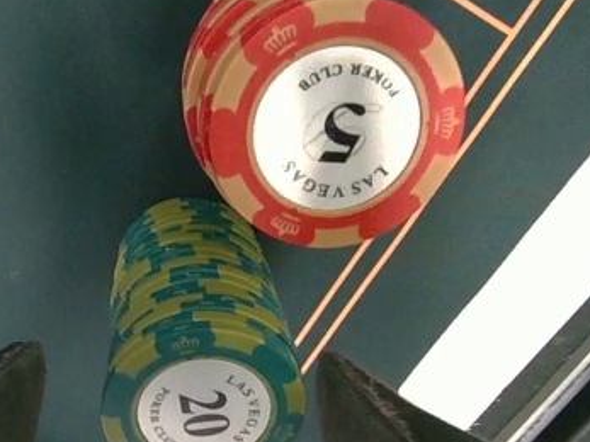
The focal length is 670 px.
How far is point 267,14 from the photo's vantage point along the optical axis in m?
0.100

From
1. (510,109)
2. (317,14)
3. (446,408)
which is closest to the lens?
(317,14)

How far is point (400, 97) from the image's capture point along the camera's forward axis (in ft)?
0.347

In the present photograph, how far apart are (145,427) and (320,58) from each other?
7.4 centimetres

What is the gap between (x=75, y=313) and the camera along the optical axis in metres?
0.184

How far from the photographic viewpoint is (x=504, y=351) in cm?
22.0

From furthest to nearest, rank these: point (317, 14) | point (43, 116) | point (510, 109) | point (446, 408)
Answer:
point (446, 408)
point (510, 109)
point (43, 116)
point (317, 14)

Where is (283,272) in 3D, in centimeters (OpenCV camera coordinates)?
(-0.4, 1.5, 19.2)

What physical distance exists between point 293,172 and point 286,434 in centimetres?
5.4

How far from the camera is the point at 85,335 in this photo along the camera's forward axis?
18.8 centimetres

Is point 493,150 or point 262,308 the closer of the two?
point 262,308

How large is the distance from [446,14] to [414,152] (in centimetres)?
7.3

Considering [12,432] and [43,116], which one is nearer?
[12,432]

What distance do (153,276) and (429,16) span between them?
3.57 inches

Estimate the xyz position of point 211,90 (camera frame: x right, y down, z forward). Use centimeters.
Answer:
(-1.3, -2.0, 10.3)

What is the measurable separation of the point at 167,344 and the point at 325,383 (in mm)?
38

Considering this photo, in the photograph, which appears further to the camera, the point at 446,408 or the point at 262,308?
the point at 446,408

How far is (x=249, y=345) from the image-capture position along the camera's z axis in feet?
0.394

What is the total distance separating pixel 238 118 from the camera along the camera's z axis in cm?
10.2

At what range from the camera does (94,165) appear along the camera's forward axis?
0.168 meters

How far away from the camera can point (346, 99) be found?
0.342 feet

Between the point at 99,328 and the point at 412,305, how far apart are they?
0.093 meters

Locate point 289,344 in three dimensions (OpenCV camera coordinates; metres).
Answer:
(-0.001, 0.024, 0.130)
